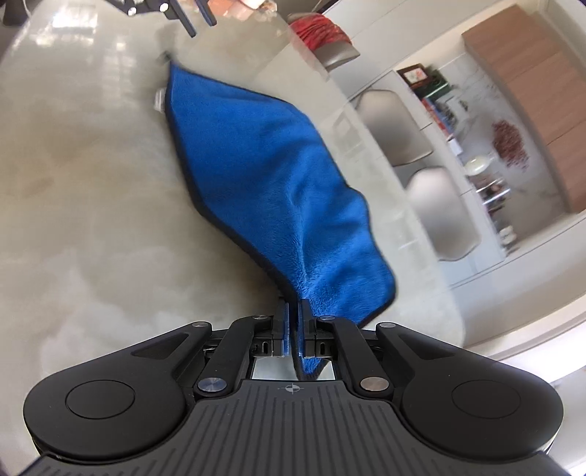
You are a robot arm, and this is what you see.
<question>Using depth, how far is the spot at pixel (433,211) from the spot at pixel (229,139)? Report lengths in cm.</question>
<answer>119.2 centimeters</answer>
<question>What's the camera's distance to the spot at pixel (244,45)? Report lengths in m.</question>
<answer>0.428 meters</answer>
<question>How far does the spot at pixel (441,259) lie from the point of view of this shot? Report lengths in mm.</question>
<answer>1180 millimeters</answer>
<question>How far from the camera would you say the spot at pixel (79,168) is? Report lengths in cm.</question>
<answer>13.7 centimeters</answer>
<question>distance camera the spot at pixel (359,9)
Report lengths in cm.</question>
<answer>135.0 centimeters</answer>
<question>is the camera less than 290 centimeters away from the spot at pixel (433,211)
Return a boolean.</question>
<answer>true</answer>
